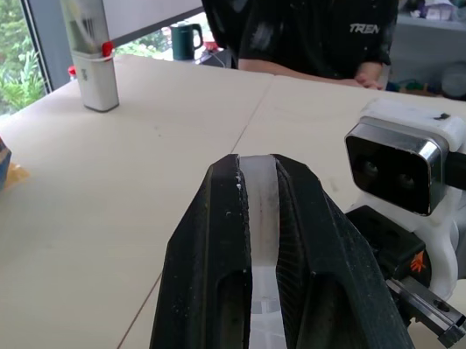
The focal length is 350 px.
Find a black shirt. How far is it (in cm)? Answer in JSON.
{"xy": [310, 25], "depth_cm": 91.3}
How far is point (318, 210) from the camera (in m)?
0.071
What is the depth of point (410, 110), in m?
0.156
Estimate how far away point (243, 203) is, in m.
0.073
